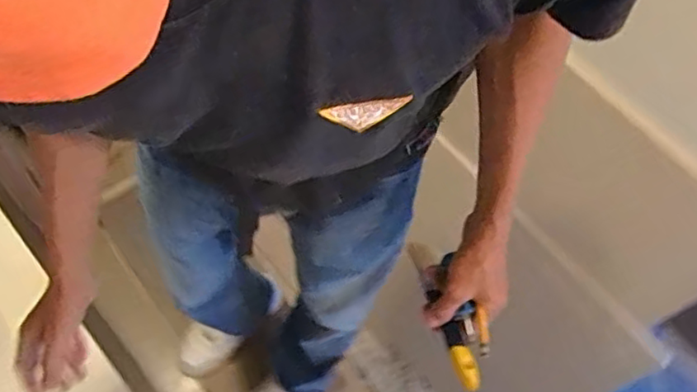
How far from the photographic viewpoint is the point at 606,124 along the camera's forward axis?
110.5 cm

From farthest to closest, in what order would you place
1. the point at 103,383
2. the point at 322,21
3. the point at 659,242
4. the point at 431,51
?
the point at 659,242 > the point at 103,383 > the point at 431,51 > the point at 322,21

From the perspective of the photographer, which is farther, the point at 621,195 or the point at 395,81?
the point at 621,195

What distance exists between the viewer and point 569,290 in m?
1.235

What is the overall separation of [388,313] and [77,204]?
1299mm

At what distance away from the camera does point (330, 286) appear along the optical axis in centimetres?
83.5

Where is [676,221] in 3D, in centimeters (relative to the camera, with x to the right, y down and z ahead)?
(54.0, 4.4, 105.6)

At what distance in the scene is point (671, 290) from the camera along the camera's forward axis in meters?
1.082

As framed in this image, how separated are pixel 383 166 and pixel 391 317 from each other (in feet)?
4.119

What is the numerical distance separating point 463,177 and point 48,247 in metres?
0.803

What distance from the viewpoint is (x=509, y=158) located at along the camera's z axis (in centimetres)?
55.0

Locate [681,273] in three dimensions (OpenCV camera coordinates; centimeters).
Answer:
(55.7, 13.1, 106.7)

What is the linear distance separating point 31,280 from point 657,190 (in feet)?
3.327

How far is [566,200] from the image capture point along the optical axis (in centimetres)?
122.1

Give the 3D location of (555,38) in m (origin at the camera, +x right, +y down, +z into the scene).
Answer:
(0.153, -0.116, 0.479)

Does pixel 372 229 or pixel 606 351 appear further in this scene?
pixel 606 351

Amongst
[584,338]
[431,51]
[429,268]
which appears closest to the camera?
[431,51]

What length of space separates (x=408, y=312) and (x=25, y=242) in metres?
1.145

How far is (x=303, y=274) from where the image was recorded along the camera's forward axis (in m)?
0.852

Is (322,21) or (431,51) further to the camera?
(431,51)

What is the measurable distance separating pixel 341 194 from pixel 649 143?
0.659 metres

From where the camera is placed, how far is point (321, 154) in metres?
0.369

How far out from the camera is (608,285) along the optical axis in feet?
3.872
